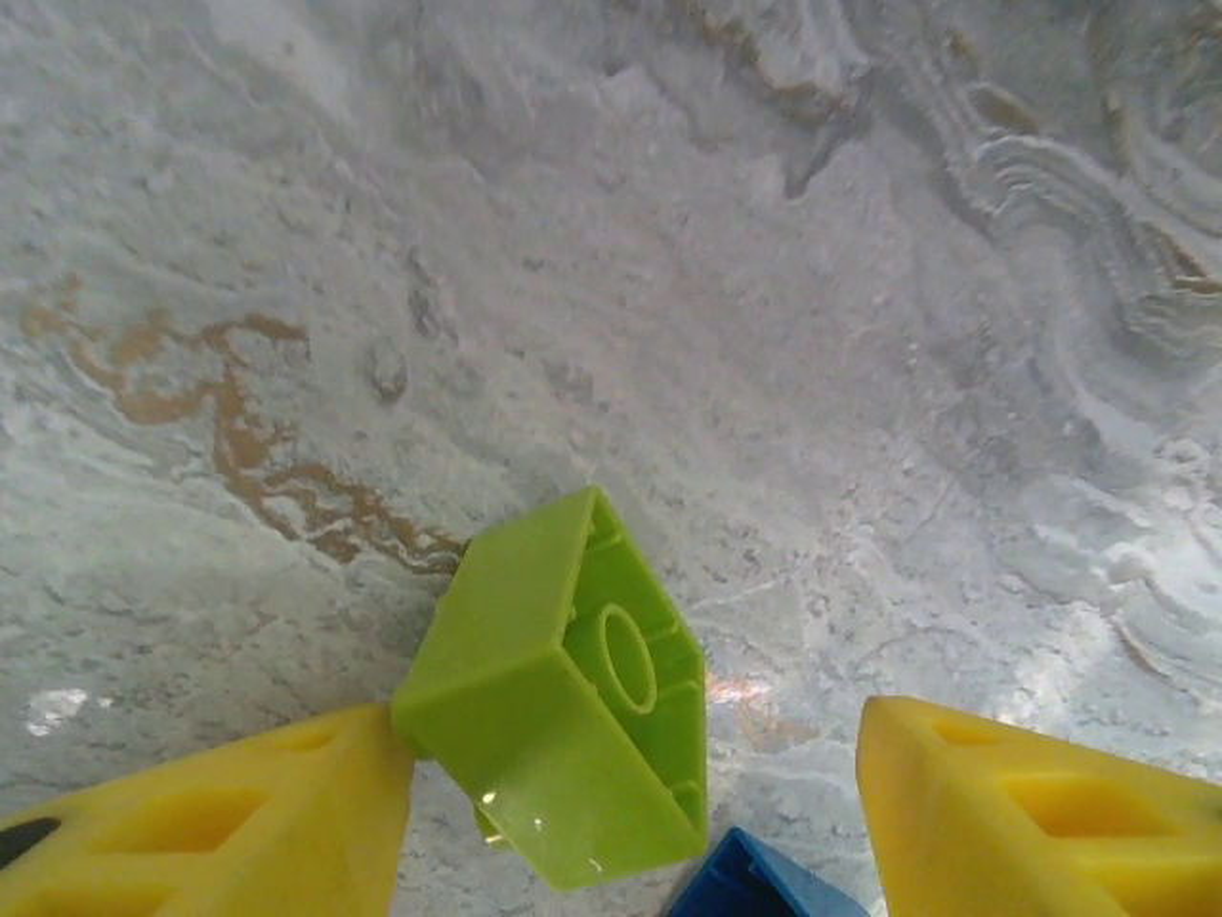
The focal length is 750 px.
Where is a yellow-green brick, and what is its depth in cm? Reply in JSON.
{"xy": [564, 717], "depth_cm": 7.2}
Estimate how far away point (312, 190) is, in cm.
8.6
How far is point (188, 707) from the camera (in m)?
0.091
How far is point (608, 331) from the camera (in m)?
0.102
